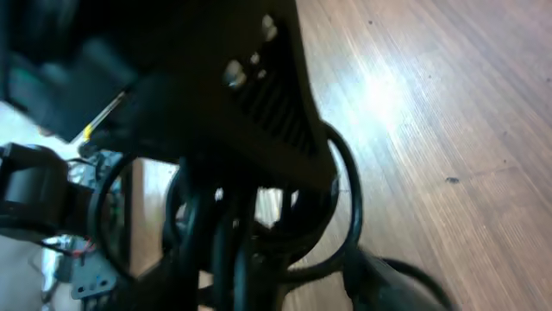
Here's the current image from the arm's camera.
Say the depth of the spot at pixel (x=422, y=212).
28.0 cm or so.
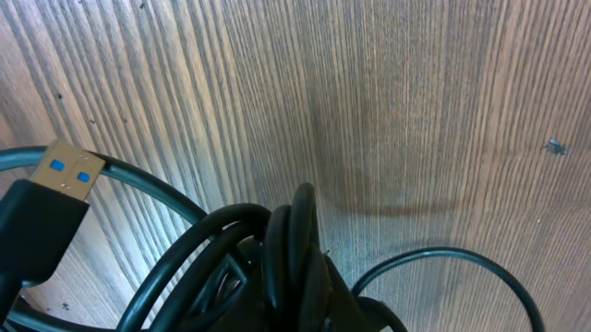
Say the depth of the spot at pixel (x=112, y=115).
16.5 cm or so.
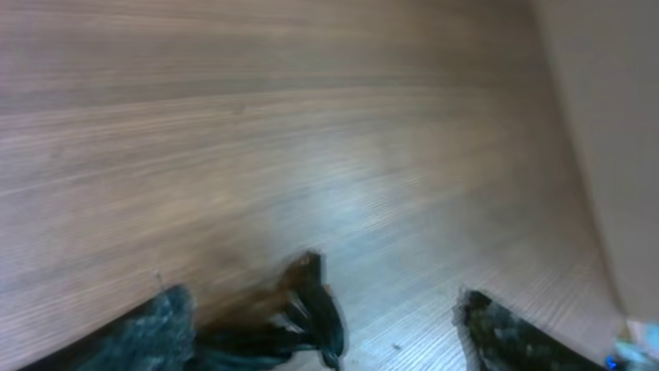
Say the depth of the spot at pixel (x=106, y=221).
21.4 cm or so.
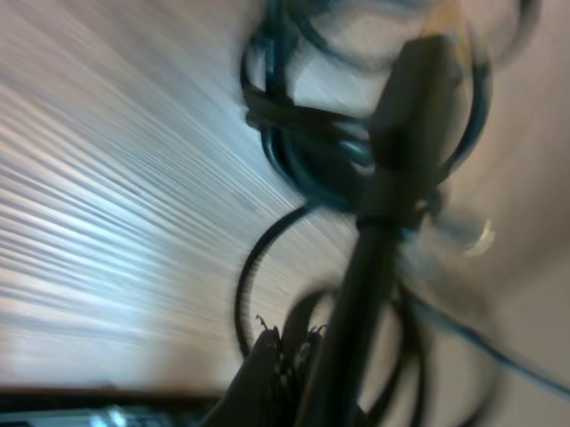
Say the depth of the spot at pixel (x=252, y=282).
34.5 cm or so.
